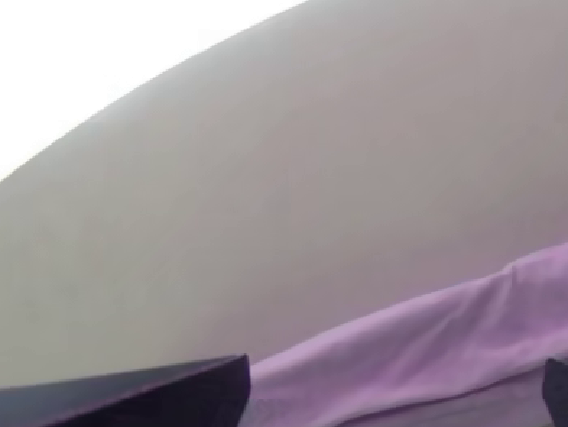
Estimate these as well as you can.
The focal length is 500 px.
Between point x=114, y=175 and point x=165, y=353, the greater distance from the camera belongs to point x=114, y=175.
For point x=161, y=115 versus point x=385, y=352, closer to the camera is point x=385, y=352.
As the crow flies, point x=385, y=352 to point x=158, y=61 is 35.9 cm.
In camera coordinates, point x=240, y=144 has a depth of 41.4 cm.
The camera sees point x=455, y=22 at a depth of 42.3 cm.
